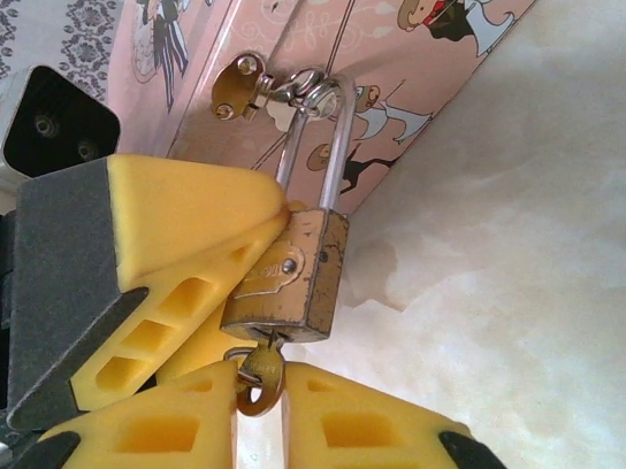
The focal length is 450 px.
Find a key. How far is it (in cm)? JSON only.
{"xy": [259, 377], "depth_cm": 9.1}
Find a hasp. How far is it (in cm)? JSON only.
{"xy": [259, 82], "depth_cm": 12.4}
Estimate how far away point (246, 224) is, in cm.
9.4
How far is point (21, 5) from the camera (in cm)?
66.0
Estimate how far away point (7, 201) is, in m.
0.156
